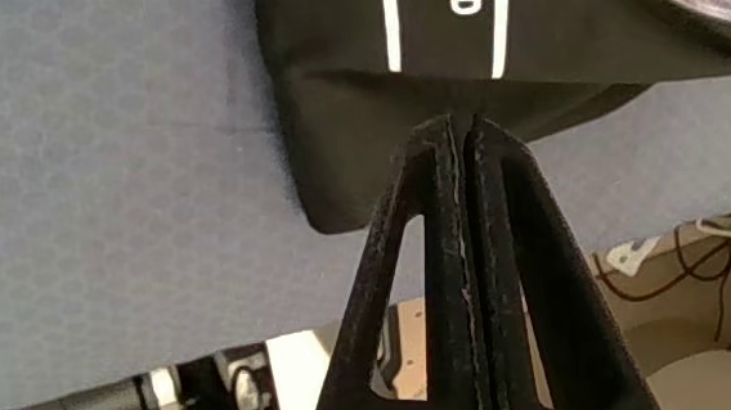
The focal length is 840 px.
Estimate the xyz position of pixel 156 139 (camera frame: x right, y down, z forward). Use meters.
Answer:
(-0.054, -0.018, 0.218)

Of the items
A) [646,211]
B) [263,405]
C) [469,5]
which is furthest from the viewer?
[263,405]

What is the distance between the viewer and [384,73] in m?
0.219

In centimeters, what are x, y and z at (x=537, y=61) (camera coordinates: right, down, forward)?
(4.7, -4.0, 22.2)

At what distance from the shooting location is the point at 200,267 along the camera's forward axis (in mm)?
250

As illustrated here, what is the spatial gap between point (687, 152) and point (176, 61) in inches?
8.17

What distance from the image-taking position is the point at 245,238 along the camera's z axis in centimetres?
24.9

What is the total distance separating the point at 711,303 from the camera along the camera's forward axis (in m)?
1.265

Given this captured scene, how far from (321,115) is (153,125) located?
0.143 ft

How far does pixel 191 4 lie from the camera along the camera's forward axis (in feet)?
0.666

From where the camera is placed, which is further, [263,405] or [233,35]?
[263,405]

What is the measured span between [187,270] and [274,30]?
8.1cm

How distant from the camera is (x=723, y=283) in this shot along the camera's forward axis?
1264mm

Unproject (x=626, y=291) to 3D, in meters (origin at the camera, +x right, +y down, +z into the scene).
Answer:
(0.386, 0.125, 1.208)

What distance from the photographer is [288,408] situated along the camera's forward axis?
0.757 m

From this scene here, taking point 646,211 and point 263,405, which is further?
point 263,405

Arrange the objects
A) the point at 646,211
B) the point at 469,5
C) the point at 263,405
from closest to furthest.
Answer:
the point at 469,5 → the point at 646,211 → the point at 263,405

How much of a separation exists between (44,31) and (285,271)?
0.110 metres

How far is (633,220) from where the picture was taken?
0.338 m

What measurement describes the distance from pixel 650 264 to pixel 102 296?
1.083 m

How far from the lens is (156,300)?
25.0cm
